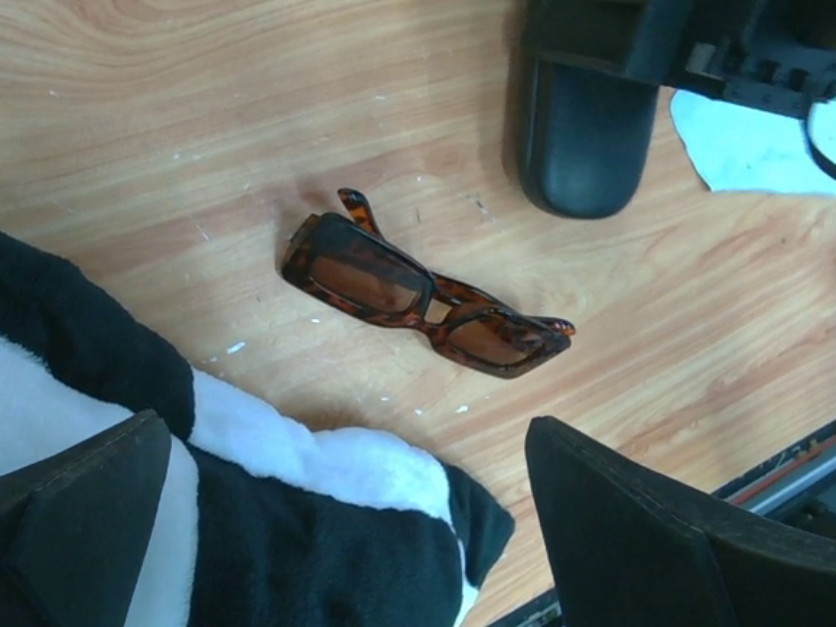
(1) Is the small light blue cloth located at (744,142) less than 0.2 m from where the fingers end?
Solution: No.
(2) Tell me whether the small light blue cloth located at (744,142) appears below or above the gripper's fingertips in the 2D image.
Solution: Above.
